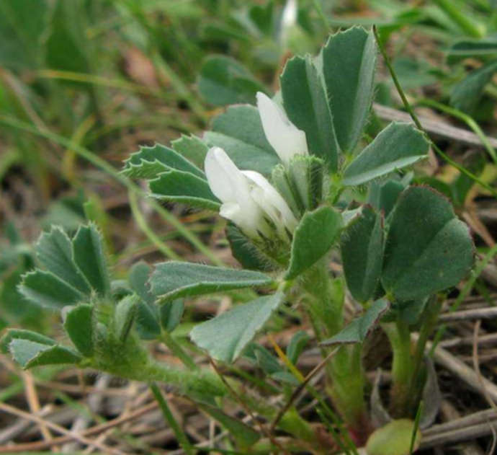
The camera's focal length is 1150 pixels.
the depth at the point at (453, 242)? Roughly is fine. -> 0.10 m, roughly.
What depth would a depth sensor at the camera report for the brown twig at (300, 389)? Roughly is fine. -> That's 0.11 m.
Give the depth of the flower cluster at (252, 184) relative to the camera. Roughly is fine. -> 0.10 m from the camera.
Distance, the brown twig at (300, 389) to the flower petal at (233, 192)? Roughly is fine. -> ~0.02 m
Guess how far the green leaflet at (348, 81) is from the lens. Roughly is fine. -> I'd say 0.11 m.
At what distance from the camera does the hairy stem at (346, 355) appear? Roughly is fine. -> Close to 0.11 m.
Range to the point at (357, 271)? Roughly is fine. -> Around 0.11 m.
